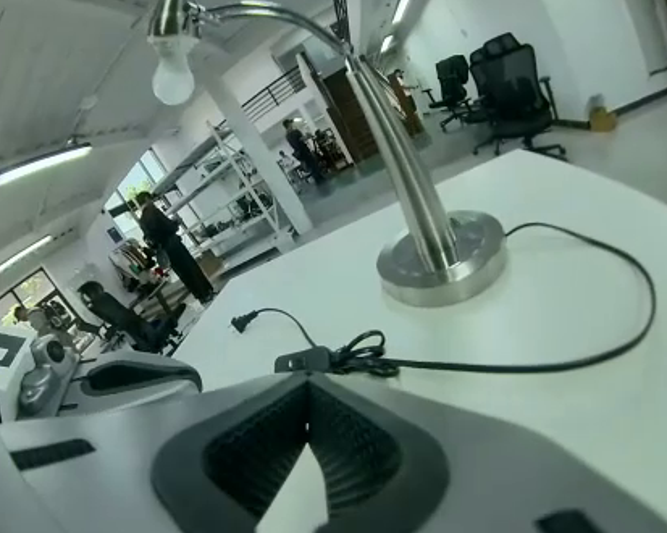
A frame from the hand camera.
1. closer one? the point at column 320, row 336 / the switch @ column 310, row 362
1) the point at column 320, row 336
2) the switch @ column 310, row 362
2
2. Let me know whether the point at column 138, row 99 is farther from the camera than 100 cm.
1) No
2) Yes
2
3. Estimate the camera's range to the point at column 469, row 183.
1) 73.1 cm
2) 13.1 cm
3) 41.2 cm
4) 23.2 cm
3
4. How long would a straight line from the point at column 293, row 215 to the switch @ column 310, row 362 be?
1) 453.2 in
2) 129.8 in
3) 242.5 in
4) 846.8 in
2
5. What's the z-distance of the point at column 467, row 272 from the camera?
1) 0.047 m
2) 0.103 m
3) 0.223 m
3
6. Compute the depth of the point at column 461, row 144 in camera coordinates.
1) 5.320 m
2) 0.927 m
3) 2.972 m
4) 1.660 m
3
